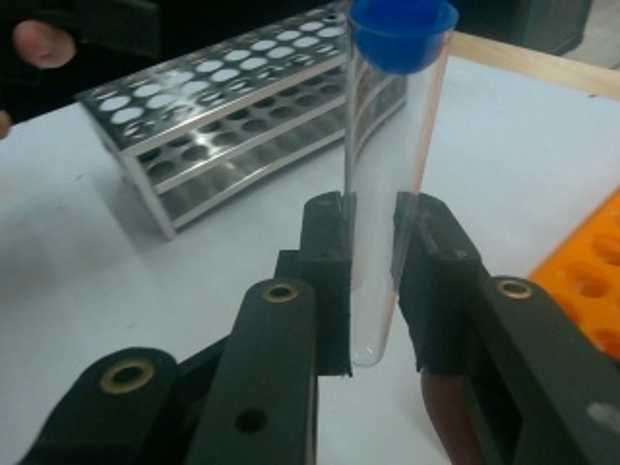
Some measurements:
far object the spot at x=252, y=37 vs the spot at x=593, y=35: The spot at x=593, y=35.
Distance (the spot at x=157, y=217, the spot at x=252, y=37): 17 centimeters.
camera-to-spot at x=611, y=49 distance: 185 centimeters.
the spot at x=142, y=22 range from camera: 21 centimeters.
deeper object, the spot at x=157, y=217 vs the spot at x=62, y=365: The spot at x=157, y=217.
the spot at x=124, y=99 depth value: 29 centimeters.
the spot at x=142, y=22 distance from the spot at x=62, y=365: 18 centimeters.
